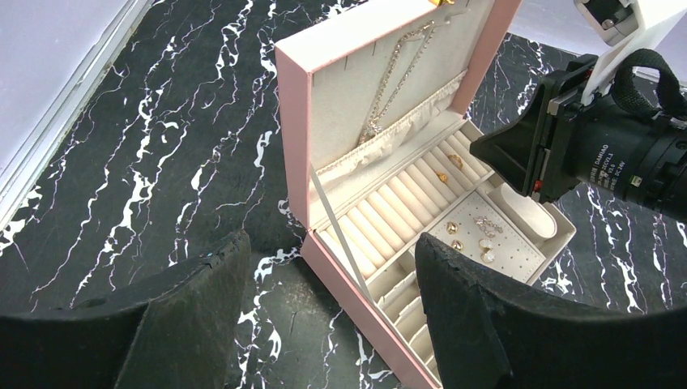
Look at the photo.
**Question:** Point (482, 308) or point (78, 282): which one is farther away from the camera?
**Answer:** point (78, 282)

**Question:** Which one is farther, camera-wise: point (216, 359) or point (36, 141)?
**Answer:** point (36, 141)

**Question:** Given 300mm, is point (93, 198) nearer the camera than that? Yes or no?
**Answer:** no

